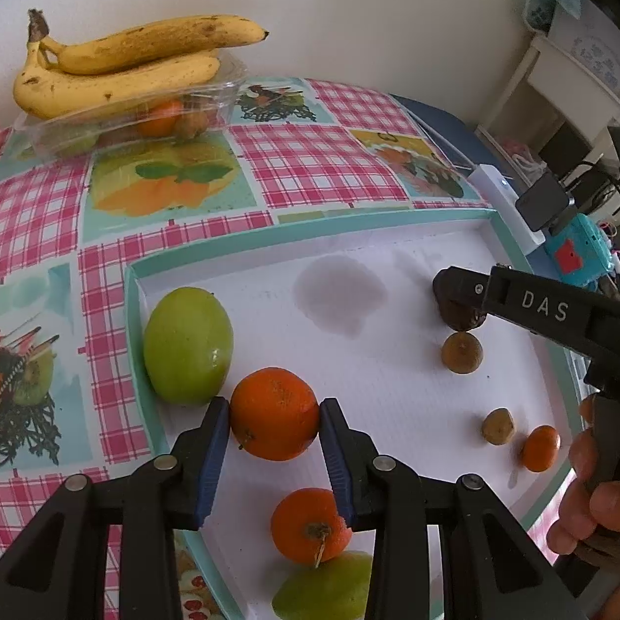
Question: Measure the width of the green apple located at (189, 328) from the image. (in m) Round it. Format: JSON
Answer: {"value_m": 0.04}

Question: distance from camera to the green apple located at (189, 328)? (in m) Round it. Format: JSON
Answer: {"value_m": 0.12}

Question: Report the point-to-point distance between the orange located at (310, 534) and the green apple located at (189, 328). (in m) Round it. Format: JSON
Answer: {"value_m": 0.09}

